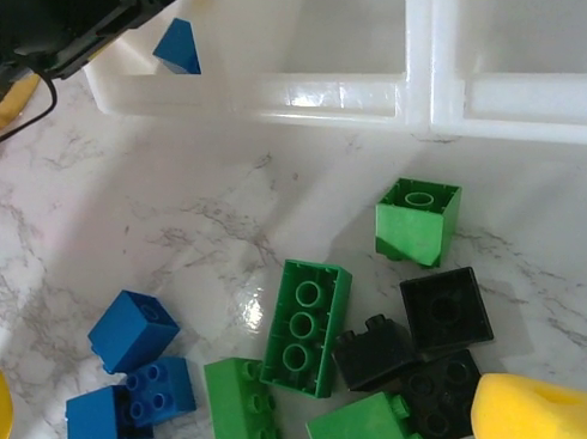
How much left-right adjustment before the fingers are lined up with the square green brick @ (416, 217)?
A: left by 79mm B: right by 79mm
B
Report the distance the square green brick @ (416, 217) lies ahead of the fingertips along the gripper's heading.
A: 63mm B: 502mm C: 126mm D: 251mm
C
